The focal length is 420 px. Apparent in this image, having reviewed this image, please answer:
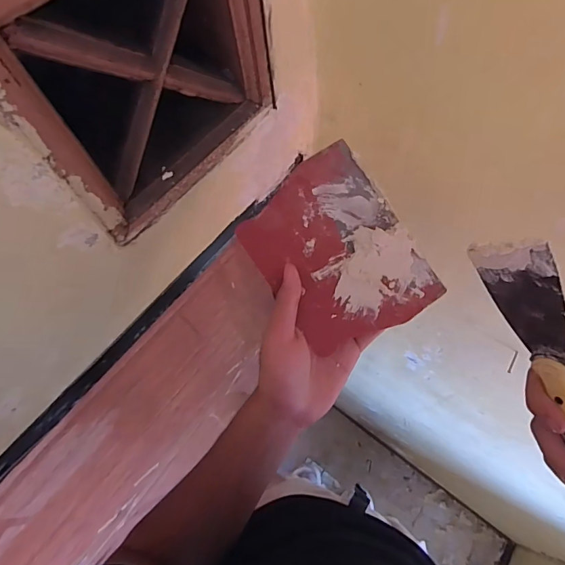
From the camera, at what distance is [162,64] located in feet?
0.994

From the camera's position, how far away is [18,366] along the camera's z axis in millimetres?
356

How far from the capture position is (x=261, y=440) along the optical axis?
392 mm

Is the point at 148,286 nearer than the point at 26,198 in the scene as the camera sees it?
No

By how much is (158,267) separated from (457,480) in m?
2.026

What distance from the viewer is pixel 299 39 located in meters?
0.377

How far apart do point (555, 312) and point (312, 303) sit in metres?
0.188

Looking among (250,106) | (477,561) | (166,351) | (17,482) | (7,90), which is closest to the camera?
(7,90)

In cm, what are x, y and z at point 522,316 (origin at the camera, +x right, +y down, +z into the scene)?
(17.5, 2.5, 28.7)

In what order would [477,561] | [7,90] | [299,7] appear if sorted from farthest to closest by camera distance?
[477,561] → [299,7] → [7,90]

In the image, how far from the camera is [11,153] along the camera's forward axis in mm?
248

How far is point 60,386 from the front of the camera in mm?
416

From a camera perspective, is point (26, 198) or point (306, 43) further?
point (306, 43)

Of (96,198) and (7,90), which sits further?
(96,198)

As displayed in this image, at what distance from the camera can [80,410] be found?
0.625 metres

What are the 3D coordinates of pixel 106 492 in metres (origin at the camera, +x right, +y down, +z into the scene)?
(-0.334, 0.405, 0.882)

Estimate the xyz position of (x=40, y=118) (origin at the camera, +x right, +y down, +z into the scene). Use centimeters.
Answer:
(-13.9, -9.5, 25.3)

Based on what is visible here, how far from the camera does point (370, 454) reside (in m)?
2.033

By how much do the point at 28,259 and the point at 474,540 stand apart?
2.272 metres

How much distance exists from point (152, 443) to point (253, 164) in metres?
0.689

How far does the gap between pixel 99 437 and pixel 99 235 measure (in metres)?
0.503

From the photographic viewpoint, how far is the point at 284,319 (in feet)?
1.147

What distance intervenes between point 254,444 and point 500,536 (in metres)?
2.073
